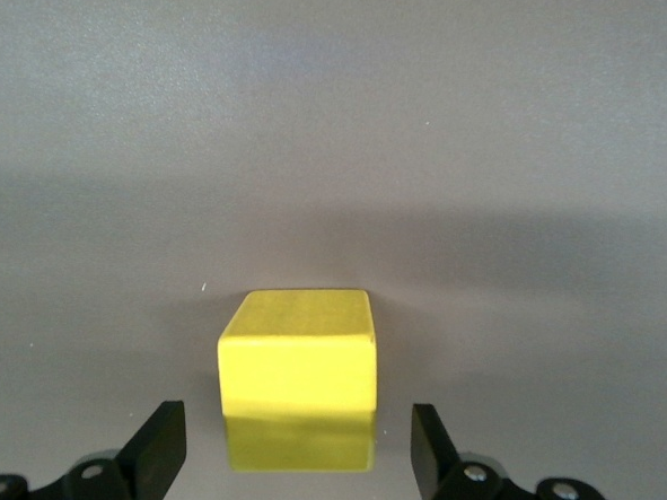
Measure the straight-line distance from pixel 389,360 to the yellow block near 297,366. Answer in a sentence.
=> The Euclidean distance from pixel 389,360 to the yellow block near 297,366 measures 2.5 inches.
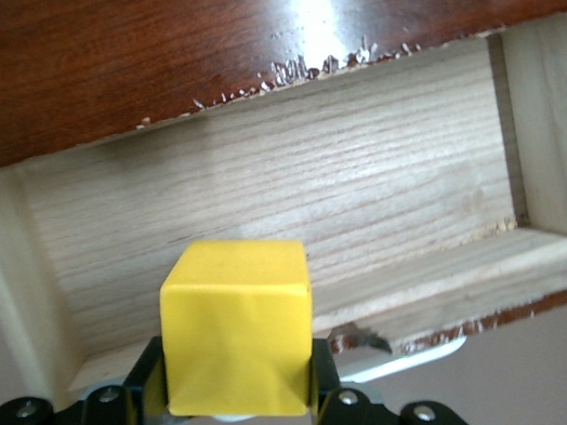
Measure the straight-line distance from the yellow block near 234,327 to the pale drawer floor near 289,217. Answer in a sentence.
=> The Euclidean distance from the yellow block near 234,327 to the pale drawer floor near 289,217 measures 5.1 inches.
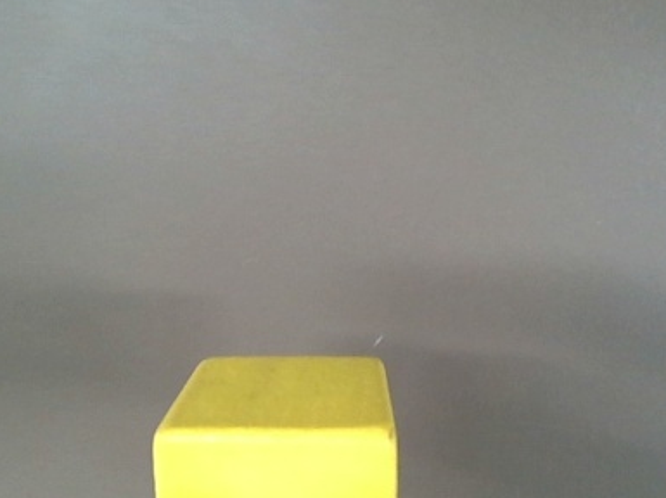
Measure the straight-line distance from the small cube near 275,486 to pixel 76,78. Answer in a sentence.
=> The Euclidean distance from the small cube near 275,486 to pixel 76,78 measures 8.7 inches.
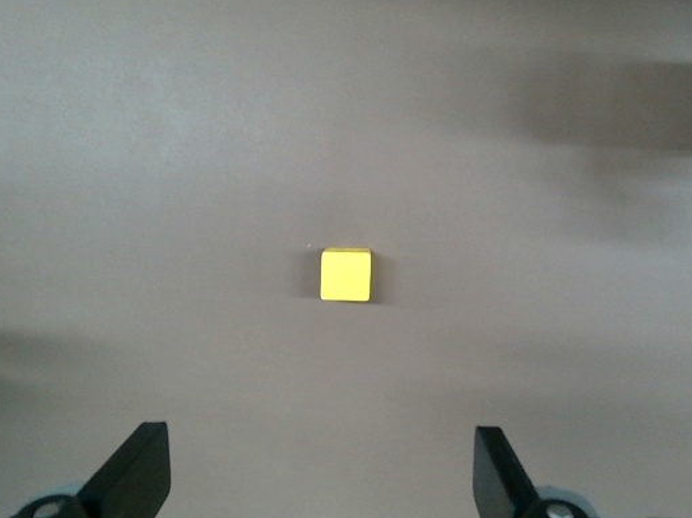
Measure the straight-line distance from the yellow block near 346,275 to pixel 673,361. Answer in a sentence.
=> The Euclidean distance from the yellow block near 346,275 to pixel 673,361 measures 15.1 inches.
